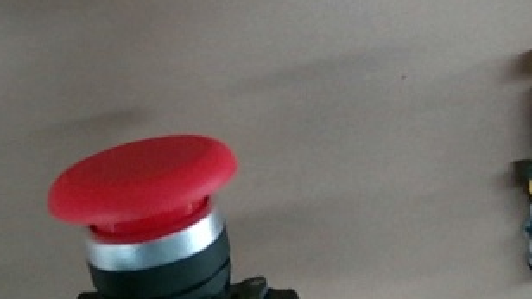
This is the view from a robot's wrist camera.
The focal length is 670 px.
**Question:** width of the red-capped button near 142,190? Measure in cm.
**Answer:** Around 3.9 cm, I'd say.

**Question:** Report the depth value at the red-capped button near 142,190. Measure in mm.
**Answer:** About 131 mm.

